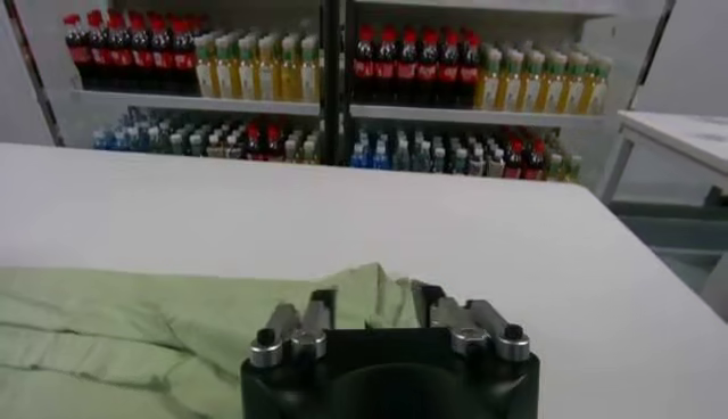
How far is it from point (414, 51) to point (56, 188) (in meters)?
1.075

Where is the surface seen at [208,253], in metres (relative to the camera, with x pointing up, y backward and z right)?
(-0.046, -0.443, -0.188)

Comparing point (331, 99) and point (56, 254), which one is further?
point (331, 99)

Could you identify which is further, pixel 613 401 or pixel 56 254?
pixel 56 254

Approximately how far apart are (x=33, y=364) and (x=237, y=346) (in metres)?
0.163

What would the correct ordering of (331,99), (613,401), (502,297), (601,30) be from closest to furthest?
(613,401) → (502,297) → (331,99) → (601,30)

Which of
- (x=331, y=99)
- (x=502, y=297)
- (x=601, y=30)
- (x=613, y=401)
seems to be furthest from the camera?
(x=601, y=30)

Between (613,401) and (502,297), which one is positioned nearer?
(613,401)

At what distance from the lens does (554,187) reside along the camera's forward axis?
64.1 cm

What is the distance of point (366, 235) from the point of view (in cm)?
49.2

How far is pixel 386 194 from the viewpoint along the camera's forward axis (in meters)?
0.592

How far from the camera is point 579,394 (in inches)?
11.99

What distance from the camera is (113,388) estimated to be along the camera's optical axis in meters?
0.290

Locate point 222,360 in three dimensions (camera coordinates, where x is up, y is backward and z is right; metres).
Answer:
(-0.122, -0.313, -0.122)

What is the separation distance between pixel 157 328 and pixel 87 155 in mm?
485

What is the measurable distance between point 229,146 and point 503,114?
100.0cm

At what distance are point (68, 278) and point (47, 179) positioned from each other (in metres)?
0.287

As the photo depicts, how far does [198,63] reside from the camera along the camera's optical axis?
129.3 centimetres

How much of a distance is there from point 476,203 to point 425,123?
106.7cm

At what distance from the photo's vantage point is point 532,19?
1478mm

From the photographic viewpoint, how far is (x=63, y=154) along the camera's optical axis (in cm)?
65.9

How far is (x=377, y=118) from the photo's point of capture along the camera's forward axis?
5.191 ft

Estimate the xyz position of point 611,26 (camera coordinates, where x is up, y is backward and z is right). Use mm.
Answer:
(660, -1318, 858)
